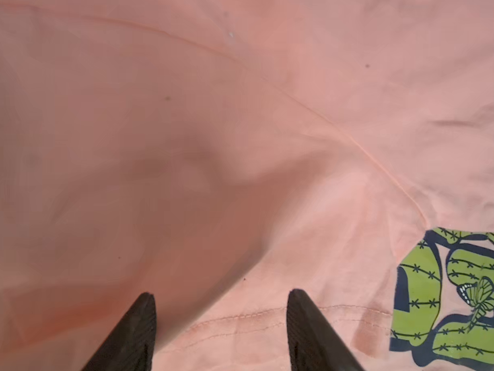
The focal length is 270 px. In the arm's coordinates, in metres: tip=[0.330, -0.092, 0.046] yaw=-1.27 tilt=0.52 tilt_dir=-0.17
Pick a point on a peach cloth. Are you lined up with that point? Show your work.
Peach cloth: pixel (204, 114)
Where the gripper would land: (206, 285)
Gap right in the image ~ 0.002 m
Gap up in the image ~ 0.070 m
Image right, in the arm's axes = (cos(yaw), sin(yaw)) = (cos(-1.27), sin(-1.27)) = (0.296, -0.955)
Image up, in the arm's axes = (-sin(yaw), cos(yaw)) = (0.955, 0.296)
Move = gap right * image right + gap up * image up = 0.002 * (0.296, -0.955) + 0.070 * (0.955, 0.296) = (0.067, 0.019) m
New position = tip + move = (0.330, -0.092) + (0.067, 0.019) = (0.397, -0.073) m
Distance to move = sqrt(0.067**2 + 0.019**2) = 0.070 m
Lined up (within 0.02 m)? 0.070 >= 0.02, so no
